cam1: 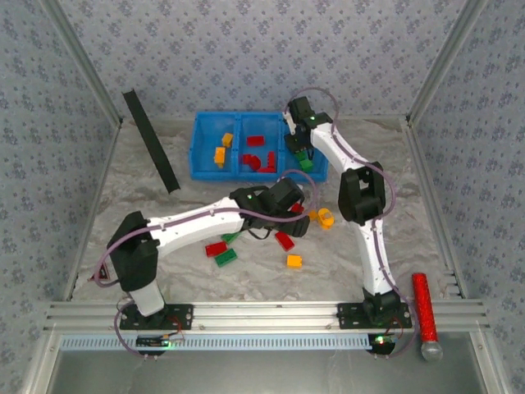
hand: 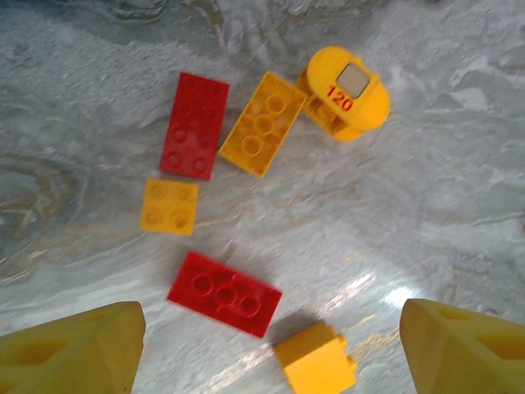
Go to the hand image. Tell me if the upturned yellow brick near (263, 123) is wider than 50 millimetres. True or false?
False.
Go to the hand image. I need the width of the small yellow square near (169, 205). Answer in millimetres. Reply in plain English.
Around 31 millimetres across.
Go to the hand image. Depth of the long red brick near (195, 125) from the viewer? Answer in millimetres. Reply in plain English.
Its depth is about 200 millimetres.
